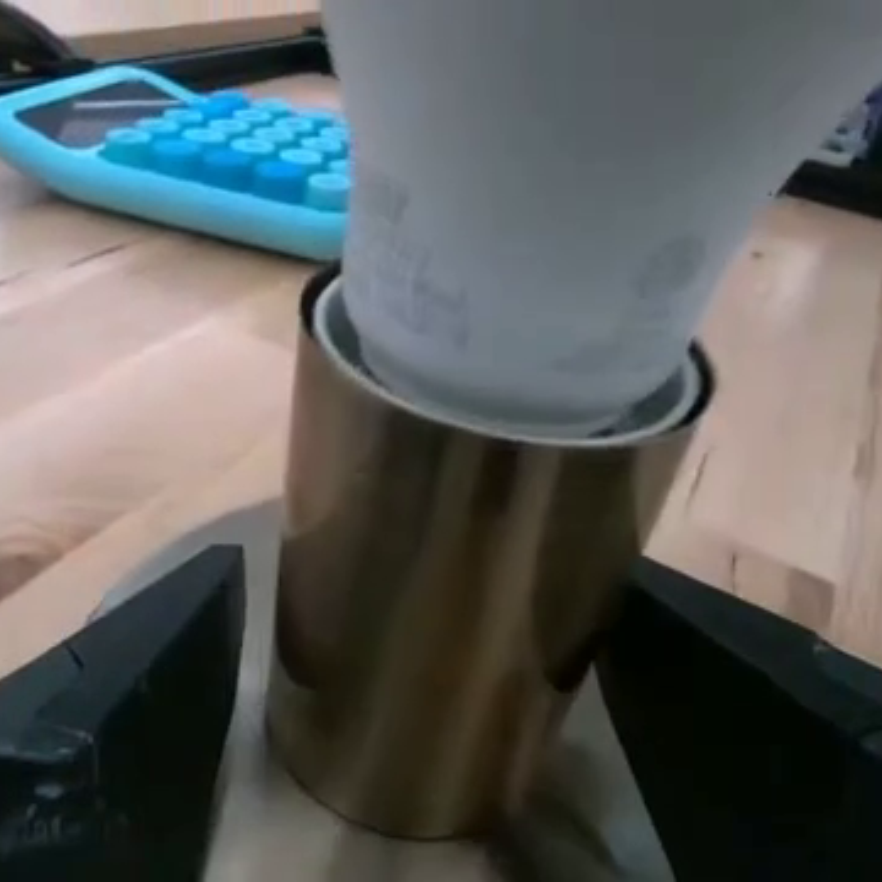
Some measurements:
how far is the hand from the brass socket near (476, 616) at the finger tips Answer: roughly 1.1 in
